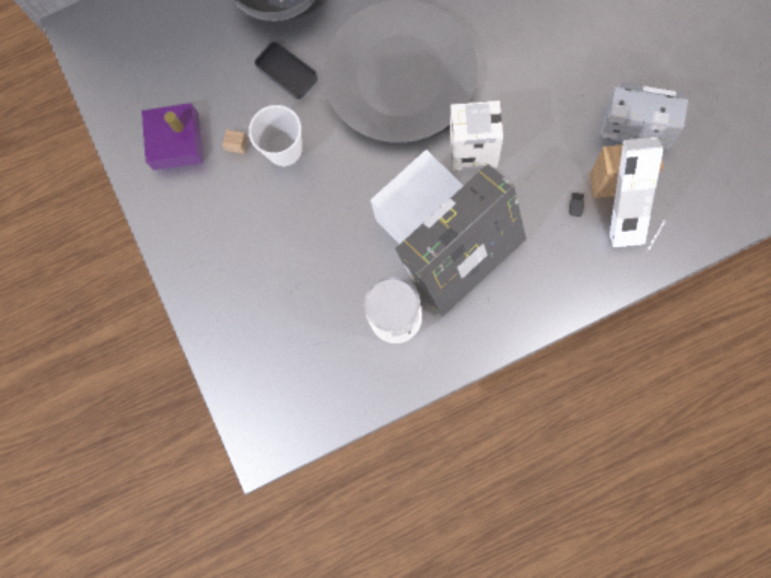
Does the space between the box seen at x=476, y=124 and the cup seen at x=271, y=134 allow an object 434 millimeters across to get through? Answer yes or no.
No.
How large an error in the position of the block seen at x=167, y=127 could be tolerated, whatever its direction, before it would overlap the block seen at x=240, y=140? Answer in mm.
37
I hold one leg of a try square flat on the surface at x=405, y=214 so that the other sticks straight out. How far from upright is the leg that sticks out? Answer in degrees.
0
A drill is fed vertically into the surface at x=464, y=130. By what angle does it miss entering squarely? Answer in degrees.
0
